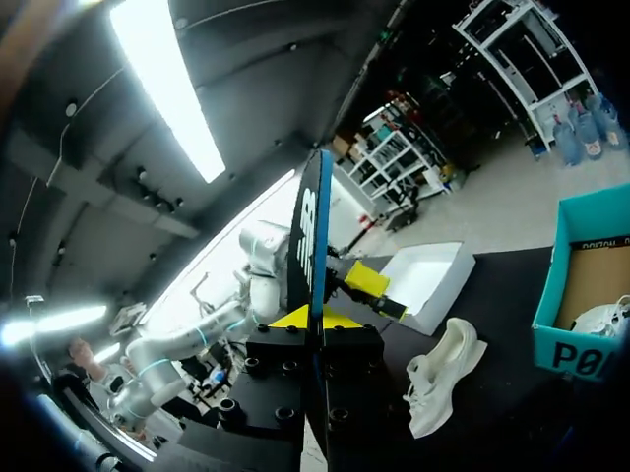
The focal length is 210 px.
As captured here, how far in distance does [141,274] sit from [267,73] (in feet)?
18.422

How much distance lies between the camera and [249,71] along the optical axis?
7.375ft

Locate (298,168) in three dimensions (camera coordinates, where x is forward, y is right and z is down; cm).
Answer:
(529.6, -47.5, -166.3)

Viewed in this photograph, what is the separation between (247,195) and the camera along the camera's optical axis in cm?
499.1

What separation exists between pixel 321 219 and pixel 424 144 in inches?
143.84

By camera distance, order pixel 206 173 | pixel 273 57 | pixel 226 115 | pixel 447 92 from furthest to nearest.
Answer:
1. pixel 447 92
2. pixel 226 115
3. pixel 273 57
4. pixel 206 173

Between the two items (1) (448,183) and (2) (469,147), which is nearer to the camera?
(1) (448,183)

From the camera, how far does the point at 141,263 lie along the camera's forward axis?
376.3cm

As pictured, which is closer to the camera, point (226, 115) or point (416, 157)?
point (226, 115)

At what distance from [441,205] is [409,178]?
4.658 ft

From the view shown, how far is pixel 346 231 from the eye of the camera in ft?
17.419

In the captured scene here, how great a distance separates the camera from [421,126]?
2814 mm

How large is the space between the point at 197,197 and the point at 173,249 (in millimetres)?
1680

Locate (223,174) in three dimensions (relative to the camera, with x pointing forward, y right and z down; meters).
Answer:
(4.251, -2.089, -1.294)

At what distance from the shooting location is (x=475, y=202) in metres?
2.137

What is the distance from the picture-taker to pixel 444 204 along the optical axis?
115.78 inches

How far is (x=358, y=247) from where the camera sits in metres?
5.093

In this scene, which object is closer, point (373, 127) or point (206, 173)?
point (206, 173)

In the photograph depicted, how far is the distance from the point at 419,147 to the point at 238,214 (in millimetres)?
4161

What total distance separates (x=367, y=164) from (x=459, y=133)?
2.422m

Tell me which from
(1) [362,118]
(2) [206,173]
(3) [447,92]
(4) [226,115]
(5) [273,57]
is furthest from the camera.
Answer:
(1) [362,118]

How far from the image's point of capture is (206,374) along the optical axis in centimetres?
350.3

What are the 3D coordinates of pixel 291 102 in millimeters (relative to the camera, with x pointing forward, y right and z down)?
(3811, -531, -2750)
